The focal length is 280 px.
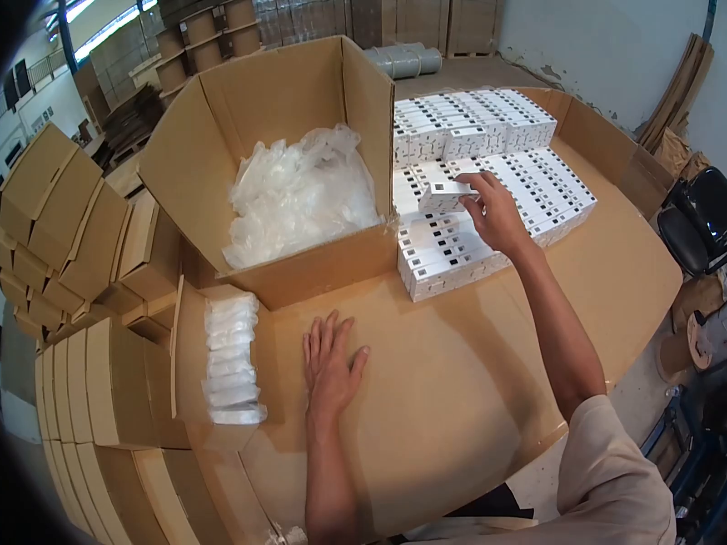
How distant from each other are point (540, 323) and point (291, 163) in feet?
1.704

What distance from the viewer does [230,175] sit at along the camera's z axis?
19.30 inches

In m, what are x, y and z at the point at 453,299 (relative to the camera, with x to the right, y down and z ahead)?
(0.166, 0.052, 0.500)

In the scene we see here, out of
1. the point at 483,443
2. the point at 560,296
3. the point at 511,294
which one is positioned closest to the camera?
the point at 560,296

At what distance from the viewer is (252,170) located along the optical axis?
46.5 centimetres

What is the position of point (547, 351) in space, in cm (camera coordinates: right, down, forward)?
(25.0, 11.5, 31.6)

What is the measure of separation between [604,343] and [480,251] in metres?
0.346

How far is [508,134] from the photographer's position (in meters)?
0.544

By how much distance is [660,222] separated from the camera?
0.897m

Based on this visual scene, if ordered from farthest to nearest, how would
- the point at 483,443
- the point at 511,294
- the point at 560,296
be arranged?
1. the point at 511,294
2. the point at 483,443
3. the point at 560,296

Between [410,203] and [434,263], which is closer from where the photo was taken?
[434,263]

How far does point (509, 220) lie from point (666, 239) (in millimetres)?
1557

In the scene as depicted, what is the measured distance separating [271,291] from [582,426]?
0.492m

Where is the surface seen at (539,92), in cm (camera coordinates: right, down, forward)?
(56.4, -59.3, 63.9)

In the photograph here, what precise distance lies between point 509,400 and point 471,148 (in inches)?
20.73

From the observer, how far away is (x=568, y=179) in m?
0.532

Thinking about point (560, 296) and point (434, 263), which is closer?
point (560, 296)

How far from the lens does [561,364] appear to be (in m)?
0.291

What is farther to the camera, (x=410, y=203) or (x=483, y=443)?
(x=410, y=203)

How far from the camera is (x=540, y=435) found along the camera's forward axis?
1.160 feet

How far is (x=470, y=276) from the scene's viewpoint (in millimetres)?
493

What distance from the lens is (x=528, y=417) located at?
371 millimetres

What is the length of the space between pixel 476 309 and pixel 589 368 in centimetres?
24.7
